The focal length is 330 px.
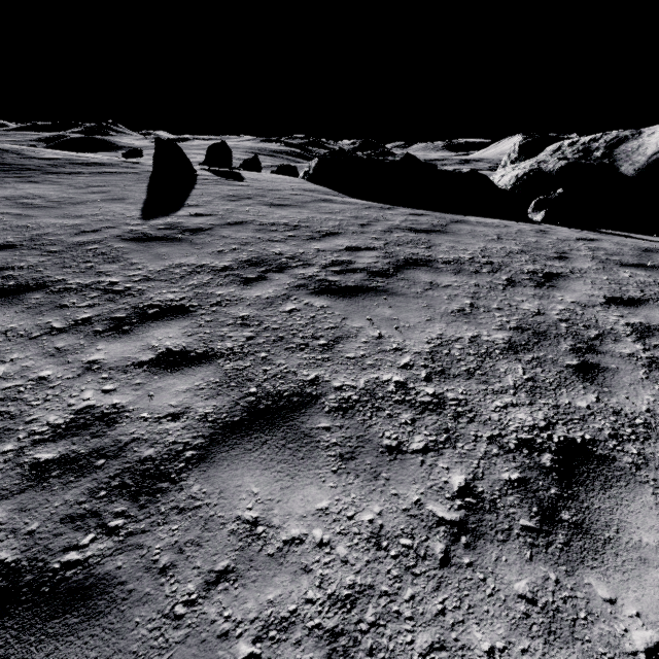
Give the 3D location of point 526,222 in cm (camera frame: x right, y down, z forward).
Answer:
(660, -357, 1103)

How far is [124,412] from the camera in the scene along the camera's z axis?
2539mm

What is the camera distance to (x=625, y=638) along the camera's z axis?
1480 millimetres

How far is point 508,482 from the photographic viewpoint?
7.01 feet

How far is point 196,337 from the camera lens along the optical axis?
3.47 metres

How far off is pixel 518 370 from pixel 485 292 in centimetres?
185

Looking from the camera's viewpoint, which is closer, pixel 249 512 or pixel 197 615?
pixel 197 615

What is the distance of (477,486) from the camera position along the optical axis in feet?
6.90

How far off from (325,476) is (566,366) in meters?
2.70

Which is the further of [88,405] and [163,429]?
[88,405]

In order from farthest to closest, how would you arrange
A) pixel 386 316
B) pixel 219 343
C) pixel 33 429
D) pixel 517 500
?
pixel 386 316
pixel 219 343
pixel 33 429
pixel 517 500

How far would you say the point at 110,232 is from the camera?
647 cm

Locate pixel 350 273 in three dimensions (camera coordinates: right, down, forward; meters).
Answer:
(0.33, -0.88, 5.19)

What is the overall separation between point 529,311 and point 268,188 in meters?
9.90

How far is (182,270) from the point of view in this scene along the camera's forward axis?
198 inches

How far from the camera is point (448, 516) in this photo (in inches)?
76.1

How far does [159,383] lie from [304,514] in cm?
172

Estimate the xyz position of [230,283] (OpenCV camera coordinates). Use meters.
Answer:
(-1.41, -0.65, 4.68)

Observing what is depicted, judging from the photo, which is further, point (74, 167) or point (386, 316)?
point (74, 167)

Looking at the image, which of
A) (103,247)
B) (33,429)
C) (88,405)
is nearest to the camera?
(33,429)

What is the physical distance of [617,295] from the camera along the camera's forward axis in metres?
4.84

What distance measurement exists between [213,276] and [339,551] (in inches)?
161

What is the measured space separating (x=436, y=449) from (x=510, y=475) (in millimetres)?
481
